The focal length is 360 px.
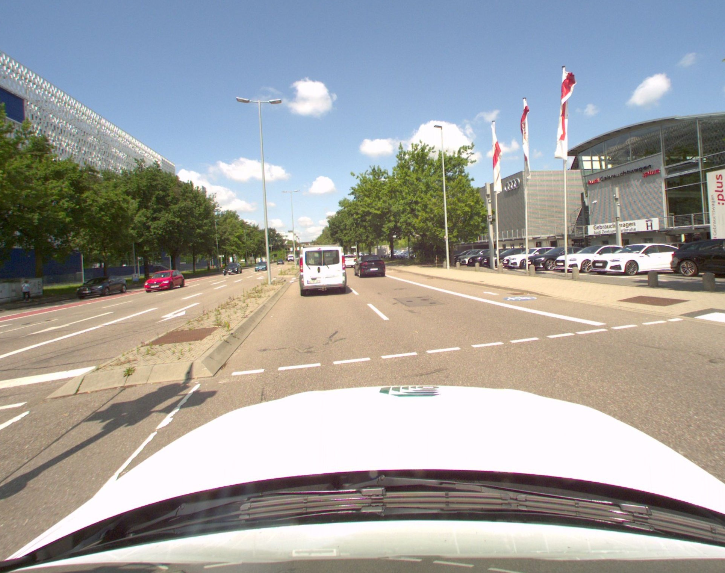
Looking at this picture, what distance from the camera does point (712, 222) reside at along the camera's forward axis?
47.0 ft

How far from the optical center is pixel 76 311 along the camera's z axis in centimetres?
1842

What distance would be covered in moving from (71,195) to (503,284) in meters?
35.2

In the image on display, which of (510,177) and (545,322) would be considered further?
(510,177)

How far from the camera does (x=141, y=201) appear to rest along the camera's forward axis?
50.8 meters

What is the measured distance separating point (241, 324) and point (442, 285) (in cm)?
1022

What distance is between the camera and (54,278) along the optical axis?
190ft

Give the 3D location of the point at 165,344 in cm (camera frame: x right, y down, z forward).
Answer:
(-319, 91, 660)

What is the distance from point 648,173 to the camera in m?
28.4

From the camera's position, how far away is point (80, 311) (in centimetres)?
1848

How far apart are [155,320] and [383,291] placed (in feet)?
25.7

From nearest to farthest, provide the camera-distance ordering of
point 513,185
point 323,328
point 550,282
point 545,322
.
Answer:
point 545,322
point 323,328
point 550,282
point 513,185

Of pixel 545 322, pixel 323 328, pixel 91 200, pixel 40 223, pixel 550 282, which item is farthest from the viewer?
pixel 91 200

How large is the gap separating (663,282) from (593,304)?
492 cm

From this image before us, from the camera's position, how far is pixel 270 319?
382 inches

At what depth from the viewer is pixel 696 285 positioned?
9.64m

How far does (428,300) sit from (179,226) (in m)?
49.1

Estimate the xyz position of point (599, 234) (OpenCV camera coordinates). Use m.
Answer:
(23.81, -5.02, 33.65)

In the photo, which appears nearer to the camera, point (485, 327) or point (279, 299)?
point (485, 327)

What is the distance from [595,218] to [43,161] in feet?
168

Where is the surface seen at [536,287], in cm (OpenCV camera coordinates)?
(616, 4, 1227)

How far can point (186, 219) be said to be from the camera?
2070 inches

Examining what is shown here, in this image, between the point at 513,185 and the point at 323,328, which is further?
the point at 513,185
